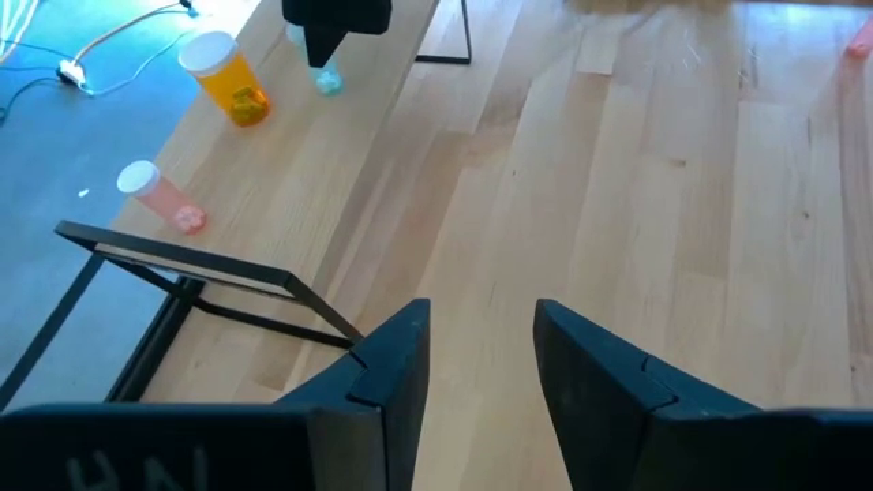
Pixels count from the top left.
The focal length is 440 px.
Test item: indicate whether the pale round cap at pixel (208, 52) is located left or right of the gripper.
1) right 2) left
2
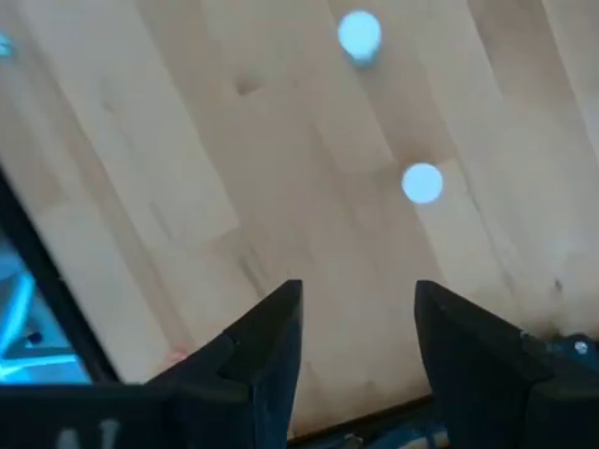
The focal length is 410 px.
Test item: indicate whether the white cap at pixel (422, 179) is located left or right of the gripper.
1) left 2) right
2
